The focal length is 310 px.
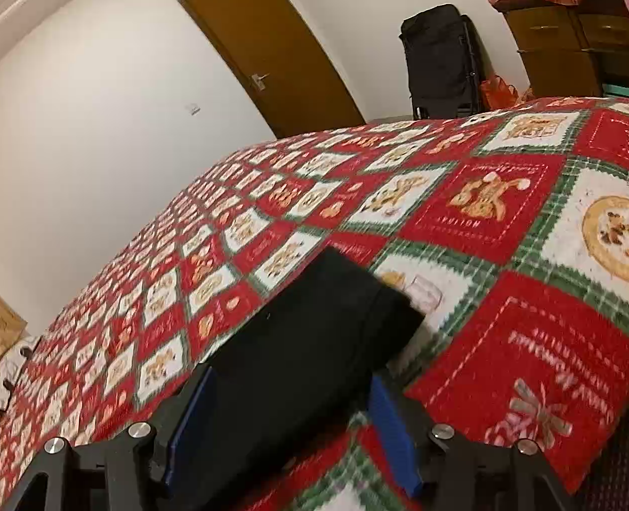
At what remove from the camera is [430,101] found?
5.830ft

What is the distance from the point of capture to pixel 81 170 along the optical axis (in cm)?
173.9

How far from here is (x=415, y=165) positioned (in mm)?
287

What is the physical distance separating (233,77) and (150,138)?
83.8cm

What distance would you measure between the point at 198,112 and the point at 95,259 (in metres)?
1.39

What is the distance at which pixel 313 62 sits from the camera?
2.42 meters

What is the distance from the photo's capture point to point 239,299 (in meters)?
0.33

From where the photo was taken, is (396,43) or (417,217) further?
(396,43)

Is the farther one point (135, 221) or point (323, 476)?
point (135, 221)

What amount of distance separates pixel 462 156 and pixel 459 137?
6.8cm

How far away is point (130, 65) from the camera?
1771 millimetres

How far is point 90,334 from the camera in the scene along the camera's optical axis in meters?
0.63

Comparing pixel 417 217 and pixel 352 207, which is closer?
pixel 417 217

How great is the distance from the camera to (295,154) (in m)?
0.76

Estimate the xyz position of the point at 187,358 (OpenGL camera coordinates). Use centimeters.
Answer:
(-13.3, -10.7, -29.1)

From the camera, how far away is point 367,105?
8.868ft

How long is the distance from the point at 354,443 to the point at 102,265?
2.40m

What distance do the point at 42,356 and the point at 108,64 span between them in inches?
86.29

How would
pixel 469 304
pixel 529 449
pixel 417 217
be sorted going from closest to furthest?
pixel 529 449, pixel 469 304, pixel 417 217

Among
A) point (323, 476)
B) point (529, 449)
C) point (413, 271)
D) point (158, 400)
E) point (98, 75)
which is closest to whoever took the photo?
point (529, 449)

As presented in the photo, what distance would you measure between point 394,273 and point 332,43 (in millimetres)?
2939

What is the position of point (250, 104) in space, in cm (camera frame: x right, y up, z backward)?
(-50.4, 127.3, -231.3)

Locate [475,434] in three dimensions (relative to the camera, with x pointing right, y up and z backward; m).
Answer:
(0.057, -0.059, -0.082)
